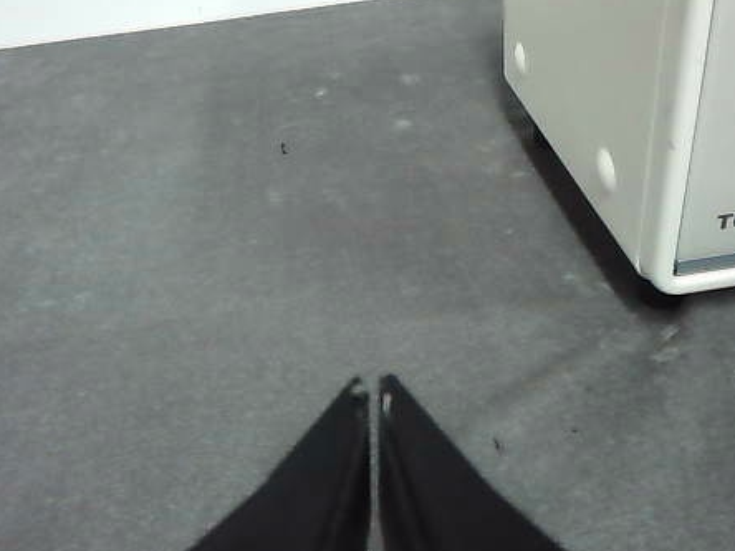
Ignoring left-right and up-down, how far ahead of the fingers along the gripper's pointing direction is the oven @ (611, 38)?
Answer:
16.3 centimetres from the fingertips.
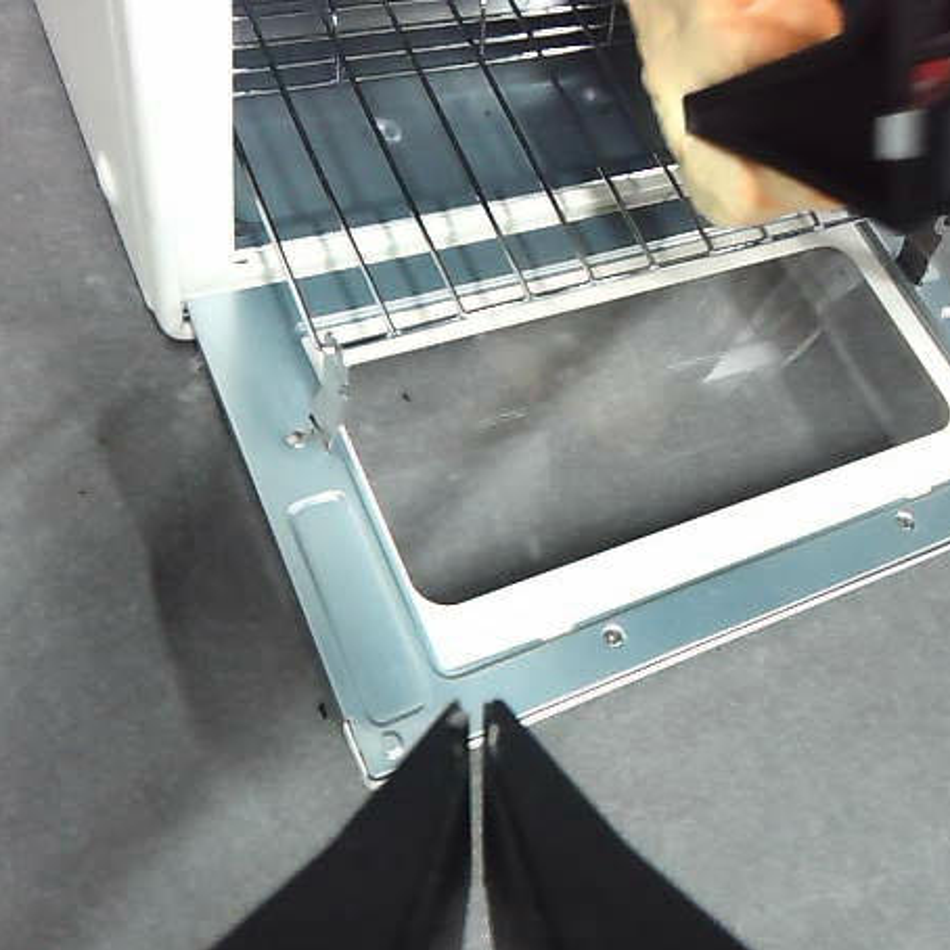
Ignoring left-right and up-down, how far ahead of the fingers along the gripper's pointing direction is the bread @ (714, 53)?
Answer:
18.0 centimetres from the fingertips.
